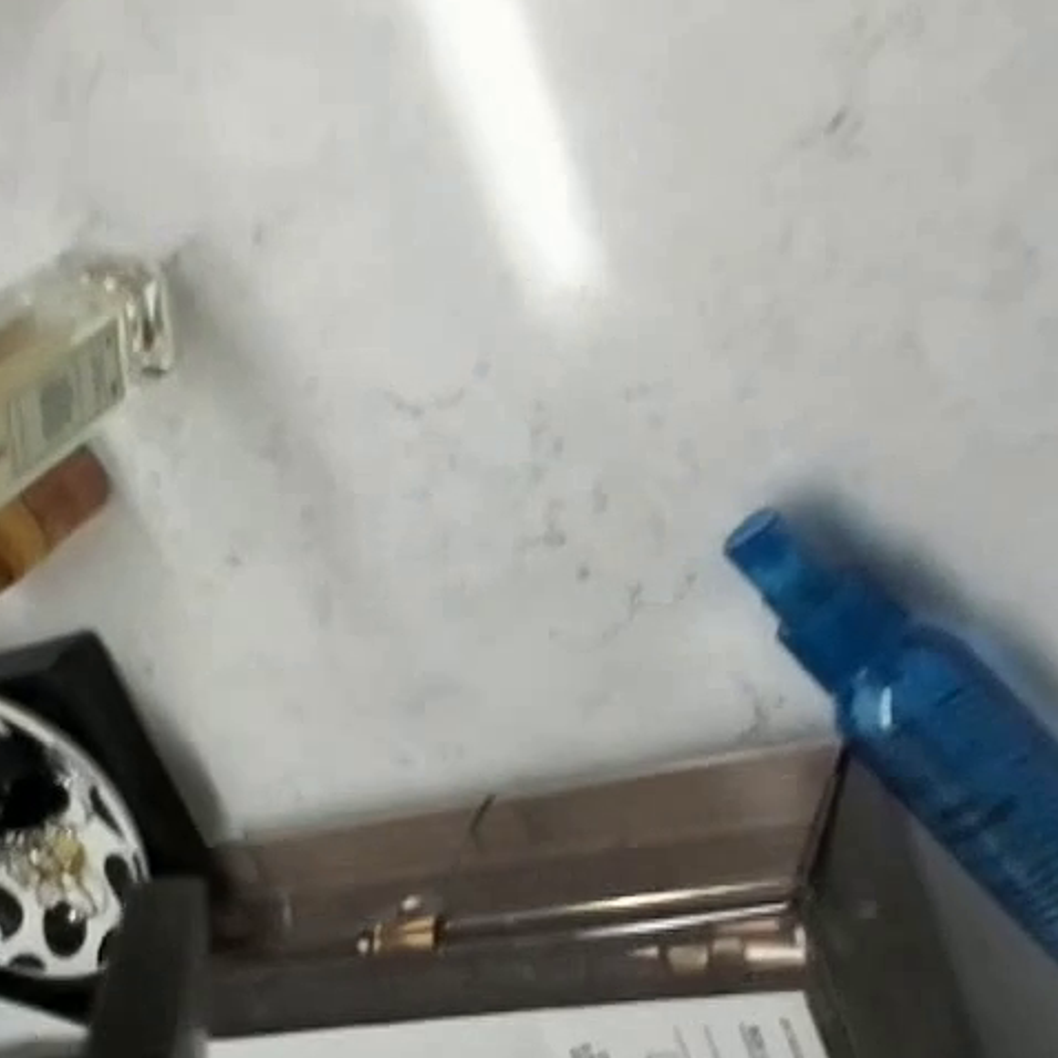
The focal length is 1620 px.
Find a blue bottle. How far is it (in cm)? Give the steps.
Position in the image: (972, 762)
Endpoints: (888, 785), (998, 680)
Size in the image = √((998 - 888)² + (785 - 680)²) = 152 px
Actual size ≈ 3.1 cm
Distance from the camera = focal length × actual size / size in the image = 1620 × 3.1 / 152 = 33.0 cm
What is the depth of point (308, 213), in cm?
34.9
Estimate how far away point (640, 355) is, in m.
0.34
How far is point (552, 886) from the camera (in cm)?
35.4
